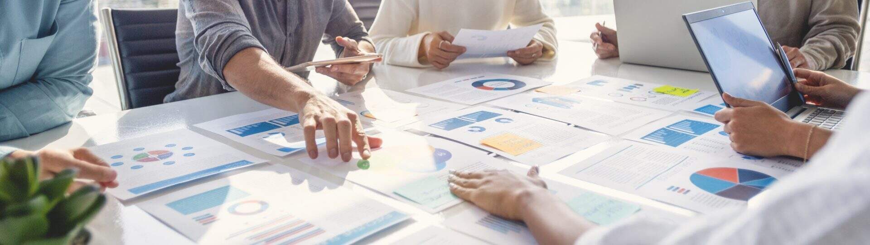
Operator: Which is farther from the spot the photo was taken from, the spot at pixel (316, 19) or the yellow sticky note at (511, 143)?
Robot: the spot at pixel (316, 19)
Operator: Find the depth of the tablet at (335, 62). Answer in metres.
Robot: 1.45 metres
Operator: Which is the far one, the spot at pixel (415, 54) or the spot at pixel (219, 41)?
Robot: the spot at pixel (415, 54)
Operator: What distance is the spot at pixel (398, 27) from the camera at? Answer in metres.
Robot: 1.90 metres
Operator: Report the point-to-point distance between the yellow sticky note at (511, 143) and the tablet at (335, 62). Answer in metres.
Robot: 0.51 metres
